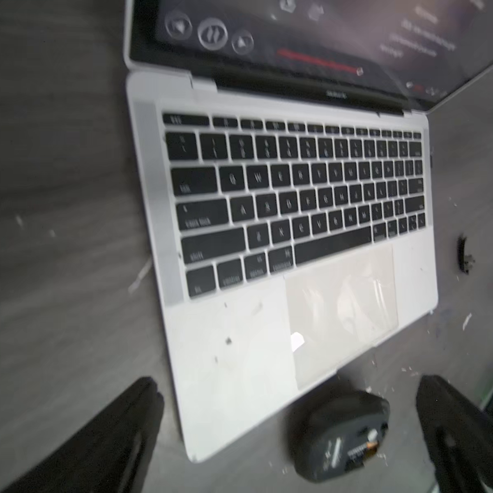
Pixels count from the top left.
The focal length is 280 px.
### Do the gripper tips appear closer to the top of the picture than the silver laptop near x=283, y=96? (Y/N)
N

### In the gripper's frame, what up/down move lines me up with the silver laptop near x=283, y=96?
0.083m up

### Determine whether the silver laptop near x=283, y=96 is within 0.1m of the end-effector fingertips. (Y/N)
N

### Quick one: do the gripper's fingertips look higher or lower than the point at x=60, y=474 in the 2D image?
higher

